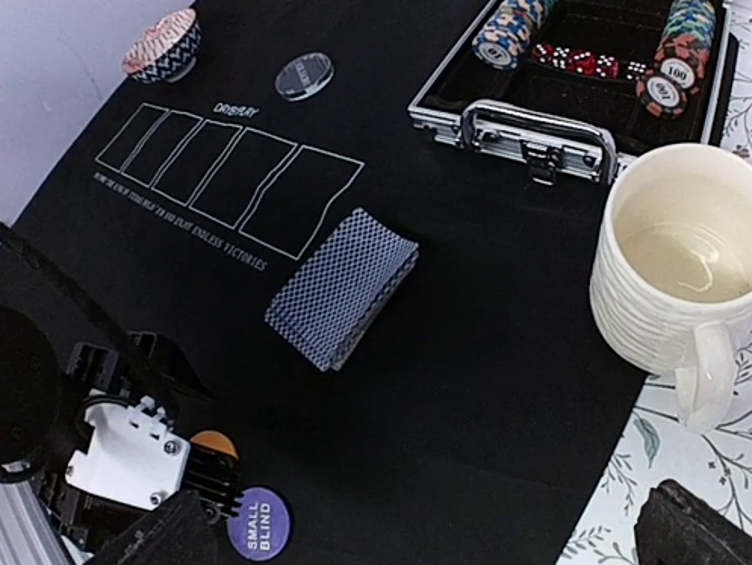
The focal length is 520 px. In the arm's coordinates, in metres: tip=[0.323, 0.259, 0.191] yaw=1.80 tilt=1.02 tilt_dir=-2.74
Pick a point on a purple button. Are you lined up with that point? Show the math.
Purple button: at (259, 532)
Where the gripper would land, going straight down: (521, 533)
Error right in the picture ≈ -0.157 m
Error up in the picture ≈ 0.002 m
Picture right, in the arm's axes = (cos(yaw), sin(yaw)) = (cos(1.80), sin(1.80)) = (-0.227, 0.974)
Picture up, in the arm's axes = (-sin(yaw), cos(yaw)) = (-0.974, -0.227)
Move = error right * picture right + error up * picture up = -0.157 * (-0.227, 0.974) + 0.002 * (-0.974, -0.227) = (0.034, -0.153) m
Goal = tip + move = (0.323, 0.259) + (0.034, -0.153) = (0.357, 0.106) m
Length of the move = sqrt(0.034^2 + (-0.153)^2) = 0.157 m
Lined up (within 0.02 m)? 0.157 >= 0.02, so no
